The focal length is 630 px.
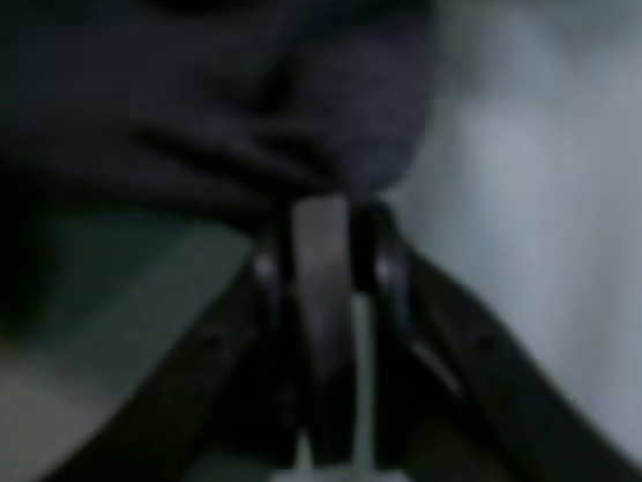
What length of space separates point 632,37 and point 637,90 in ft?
0.070

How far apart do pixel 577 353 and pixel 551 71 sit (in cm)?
10.2

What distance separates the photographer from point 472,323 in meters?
0.085

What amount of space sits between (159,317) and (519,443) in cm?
14.6

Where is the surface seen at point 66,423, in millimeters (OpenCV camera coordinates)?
(-76, 55, 191)

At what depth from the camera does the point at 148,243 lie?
0.631 ft

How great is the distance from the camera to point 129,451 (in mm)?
64

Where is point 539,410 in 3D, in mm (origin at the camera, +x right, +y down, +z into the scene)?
(24, 19, 68)

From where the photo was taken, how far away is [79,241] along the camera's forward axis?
19.0 cm

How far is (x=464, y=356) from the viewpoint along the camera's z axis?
78 millimetres

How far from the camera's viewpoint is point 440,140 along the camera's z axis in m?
0.222

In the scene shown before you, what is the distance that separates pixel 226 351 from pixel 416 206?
0.469ft

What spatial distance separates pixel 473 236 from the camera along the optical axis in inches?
8.48

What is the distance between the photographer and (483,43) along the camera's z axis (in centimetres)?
23.2

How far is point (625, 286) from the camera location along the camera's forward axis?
217 millimetres

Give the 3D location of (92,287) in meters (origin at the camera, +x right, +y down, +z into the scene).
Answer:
(-0.067, 0.014, 0.191)

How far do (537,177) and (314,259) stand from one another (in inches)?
5.66
